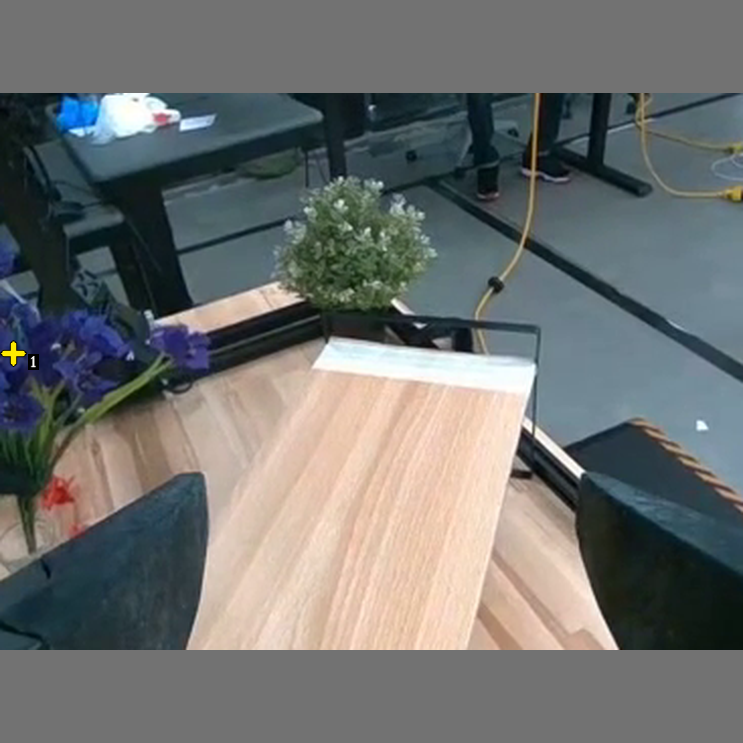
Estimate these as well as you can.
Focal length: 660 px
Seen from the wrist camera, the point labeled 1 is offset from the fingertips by 193 mm left.
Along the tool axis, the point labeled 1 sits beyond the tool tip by 249 mm.
